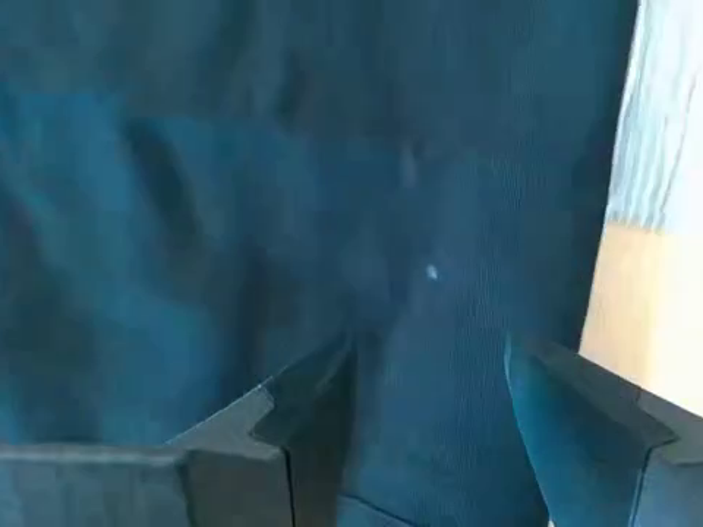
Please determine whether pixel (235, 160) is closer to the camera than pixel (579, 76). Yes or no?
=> no
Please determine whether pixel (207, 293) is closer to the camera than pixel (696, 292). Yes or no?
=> no
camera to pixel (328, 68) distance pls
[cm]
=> ~15.4 cm
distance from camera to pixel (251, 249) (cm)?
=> ~16.6 cm
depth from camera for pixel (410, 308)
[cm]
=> ~15.3 cm
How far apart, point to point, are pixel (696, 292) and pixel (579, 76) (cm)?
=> ~7.5 cm
